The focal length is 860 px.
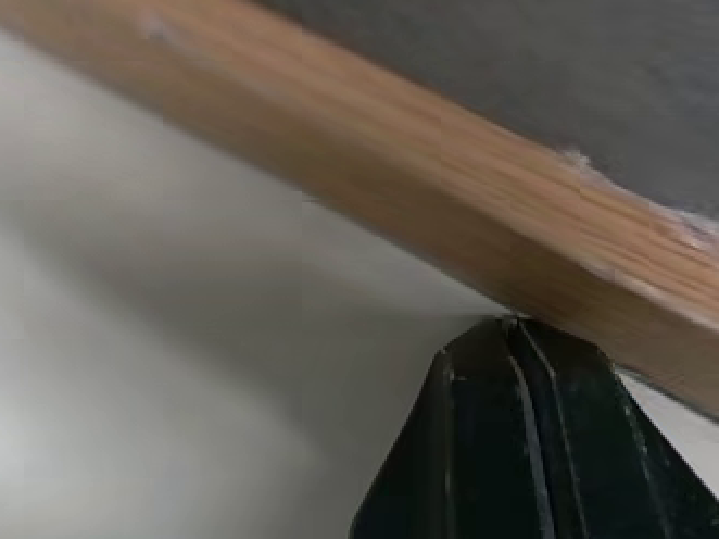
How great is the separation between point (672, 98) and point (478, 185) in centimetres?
2.5

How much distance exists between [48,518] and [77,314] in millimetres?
23

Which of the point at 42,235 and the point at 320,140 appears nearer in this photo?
the point at 320,140

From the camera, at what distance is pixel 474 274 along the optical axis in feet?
0.30

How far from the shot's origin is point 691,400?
0.09 m

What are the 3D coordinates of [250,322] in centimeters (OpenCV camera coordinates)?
(-1.2, 0.6, 9.9)

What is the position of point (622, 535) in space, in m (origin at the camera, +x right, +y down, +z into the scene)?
(0.019, 0.019, 0.059)

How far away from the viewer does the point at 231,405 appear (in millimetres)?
96

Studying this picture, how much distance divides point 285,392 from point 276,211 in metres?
0.02

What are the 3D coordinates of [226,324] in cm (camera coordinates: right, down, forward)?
(-1.5, 0.6, 9.9)

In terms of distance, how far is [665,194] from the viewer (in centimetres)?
8.3

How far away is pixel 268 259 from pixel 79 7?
0.106 ft

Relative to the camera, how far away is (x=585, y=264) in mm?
75

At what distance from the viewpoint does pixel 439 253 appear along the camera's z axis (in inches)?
3.61

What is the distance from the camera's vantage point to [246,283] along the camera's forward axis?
0.331ft

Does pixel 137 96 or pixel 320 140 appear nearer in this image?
pixel 320 140

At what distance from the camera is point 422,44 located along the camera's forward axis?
0.09 metres

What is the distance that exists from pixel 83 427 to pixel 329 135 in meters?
0.04

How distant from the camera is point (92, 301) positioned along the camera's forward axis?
0.335ft

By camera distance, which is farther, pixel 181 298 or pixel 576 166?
pixel 181 298
